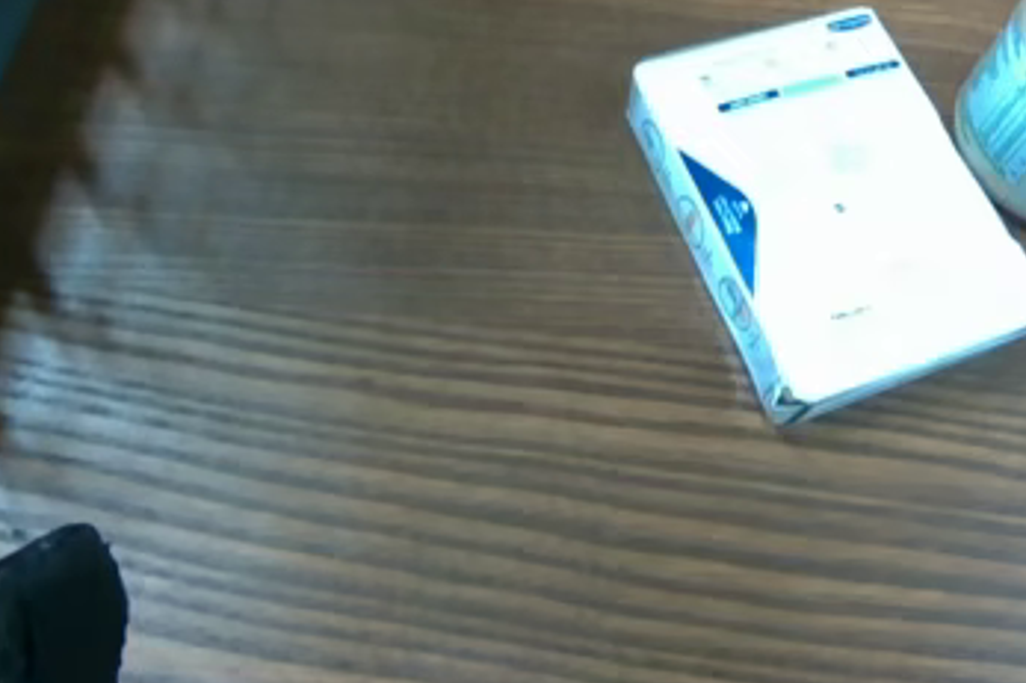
Compared with 1.4 inches, is the white box at (870,276) narrower? no
Which horizontal direction should the white box at (870,276) be moved so that it is in the centre of the image, not off to one side? left
